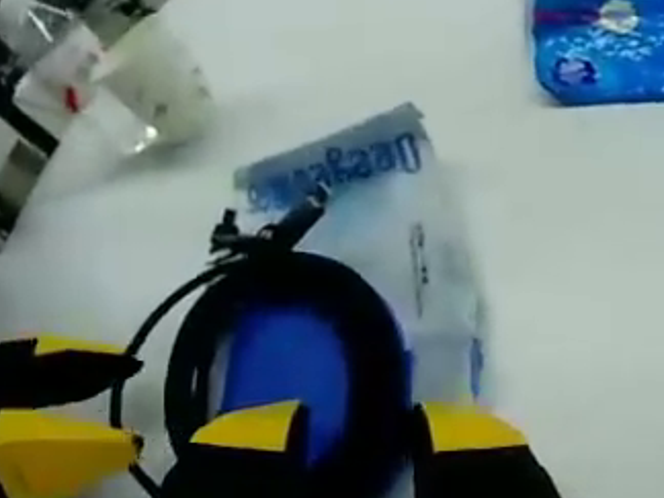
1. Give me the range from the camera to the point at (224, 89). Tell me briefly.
The camera is separated from the point at (224, 89) by 31.6 cm.
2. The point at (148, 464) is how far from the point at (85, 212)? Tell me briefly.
Straight-line distance, the point at (85, 212) to the point at (148, 464): 24.5 cm.
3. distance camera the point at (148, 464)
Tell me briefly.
The camera sees the point at (148, 464) at a depth of 17.4 cm.
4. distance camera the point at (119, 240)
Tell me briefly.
In this image, the depth of the point at (119, 240) is roughly 27.9 cm.
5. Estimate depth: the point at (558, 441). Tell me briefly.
The distance between the lens and the point at (558, 441) is 10.9 cm.
